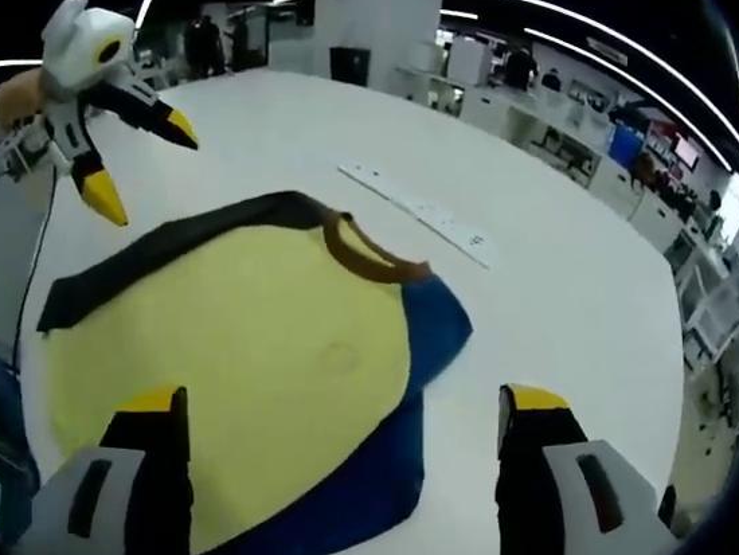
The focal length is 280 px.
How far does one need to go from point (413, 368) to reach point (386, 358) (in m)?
0.024

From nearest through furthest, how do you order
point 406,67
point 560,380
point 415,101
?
point 560,380 < point 406,67 < point 415,101

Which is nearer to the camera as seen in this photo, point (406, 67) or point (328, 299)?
point (328, 299)

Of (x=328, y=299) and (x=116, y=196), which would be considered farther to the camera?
(x=328, y=299)

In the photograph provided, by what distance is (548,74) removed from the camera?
352.3 centimetres

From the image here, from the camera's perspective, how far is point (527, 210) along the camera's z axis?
45.5cm

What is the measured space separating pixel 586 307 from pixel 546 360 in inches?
5.38

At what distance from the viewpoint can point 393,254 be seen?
324 millimetres

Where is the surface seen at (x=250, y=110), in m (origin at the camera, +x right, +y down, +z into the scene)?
(-0.344, -0.497, 0.688)

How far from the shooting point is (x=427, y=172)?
485mm

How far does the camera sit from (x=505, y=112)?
1.678 m

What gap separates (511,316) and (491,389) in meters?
0.093

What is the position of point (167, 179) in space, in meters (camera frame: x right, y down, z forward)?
(-0.357, -0.174, 0.392)

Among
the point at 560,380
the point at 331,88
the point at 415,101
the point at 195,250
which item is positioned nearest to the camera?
the point at 560,380

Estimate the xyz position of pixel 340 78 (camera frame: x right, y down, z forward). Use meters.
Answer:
(-0.222, -1.803, 2.121)

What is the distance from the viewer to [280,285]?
0.269 meters

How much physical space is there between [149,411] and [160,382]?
15.8 centimetres

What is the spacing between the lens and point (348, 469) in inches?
6.45

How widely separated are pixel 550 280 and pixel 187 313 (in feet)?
1.424

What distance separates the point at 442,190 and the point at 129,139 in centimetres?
88.0

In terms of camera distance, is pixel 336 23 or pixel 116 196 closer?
pixel 116 196

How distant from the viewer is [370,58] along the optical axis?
2.166 meters

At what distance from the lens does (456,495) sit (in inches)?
6.31
